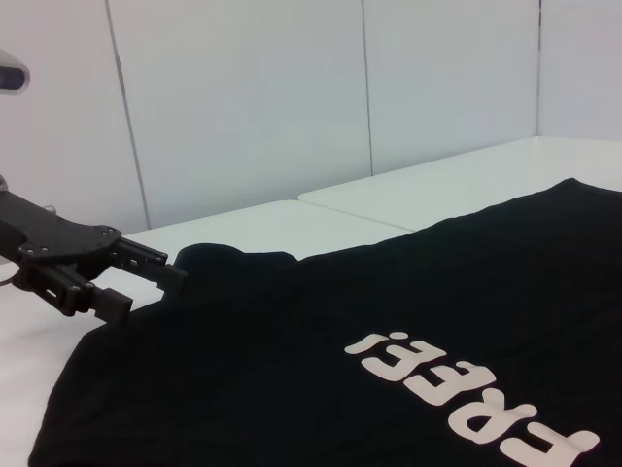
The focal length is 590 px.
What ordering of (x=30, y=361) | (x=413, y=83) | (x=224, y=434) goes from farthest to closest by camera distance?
(x=413, y=83) > (x=30, y=361) > (x=224, y=434)

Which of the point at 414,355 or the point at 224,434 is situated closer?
the point at 224,434

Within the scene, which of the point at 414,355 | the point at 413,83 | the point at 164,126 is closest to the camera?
the point at 414,355

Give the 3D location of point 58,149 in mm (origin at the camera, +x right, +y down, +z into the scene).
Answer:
(-338, -112, 778)

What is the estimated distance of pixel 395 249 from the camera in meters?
0.626

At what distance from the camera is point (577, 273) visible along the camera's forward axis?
52.1 centimetres

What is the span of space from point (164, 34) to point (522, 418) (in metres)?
0.684

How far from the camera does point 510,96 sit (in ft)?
3.756

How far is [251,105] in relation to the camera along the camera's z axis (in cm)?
89.0

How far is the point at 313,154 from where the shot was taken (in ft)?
3.165

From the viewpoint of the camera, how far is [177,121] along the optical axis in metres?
0.843

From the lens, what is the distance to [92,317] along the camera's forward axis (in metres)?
0.539

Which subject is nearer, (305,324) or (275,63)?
(305,324)

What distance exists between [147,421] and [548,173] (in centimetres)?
73.9

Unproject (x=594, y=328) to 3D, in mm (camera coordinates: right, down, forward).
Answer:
(198, 67, 425)

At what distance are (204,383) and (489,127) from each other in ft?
2.956

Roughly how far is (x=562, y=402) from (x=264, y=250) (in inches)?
15.42

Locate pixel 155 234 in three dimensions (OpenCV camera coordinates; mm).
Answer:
(-212, 0, 778)

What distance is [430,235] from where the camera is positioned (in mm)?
658

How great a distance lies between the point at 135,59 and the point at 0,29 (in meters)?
0.161

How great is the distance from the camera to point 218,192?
900 mm

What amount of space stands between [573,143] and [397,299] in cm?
75.2

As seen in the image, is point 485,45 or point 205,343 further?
point 485,45
